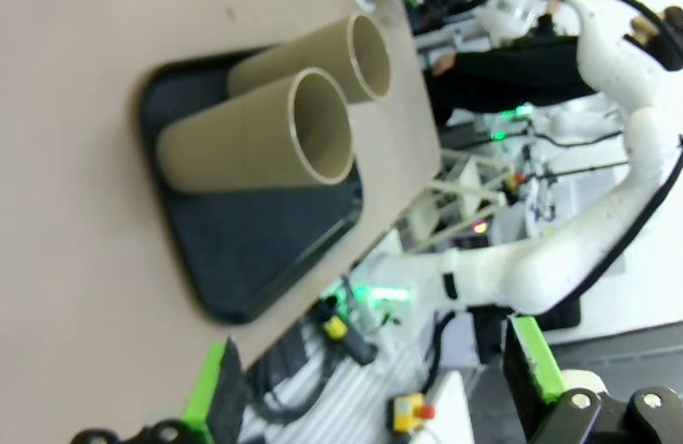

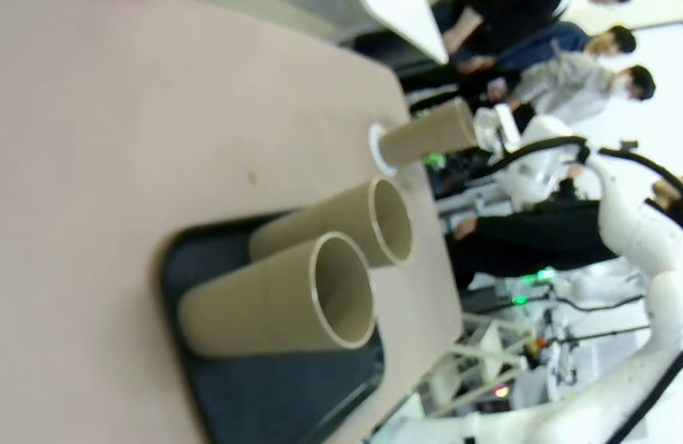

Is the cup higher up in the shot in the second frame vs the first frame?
no
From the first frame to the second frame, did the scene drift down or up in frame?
down
